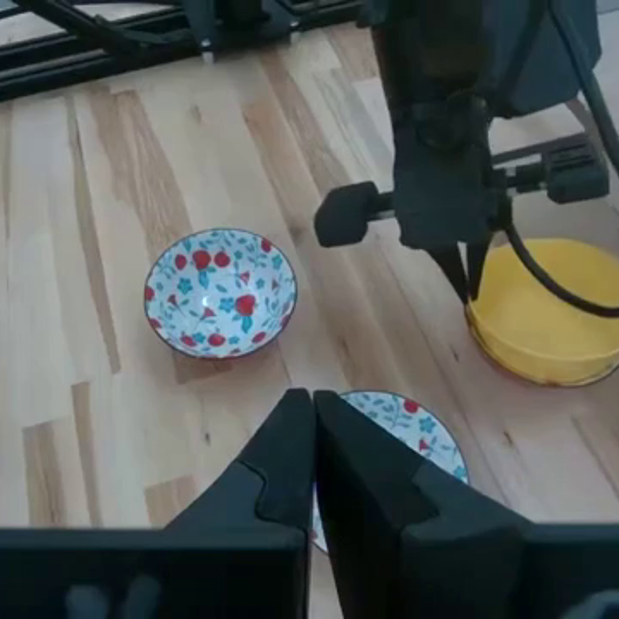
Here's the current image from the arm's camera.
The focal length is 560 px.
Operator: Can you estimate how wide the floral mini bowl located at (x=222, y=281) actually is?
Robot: 121 mm
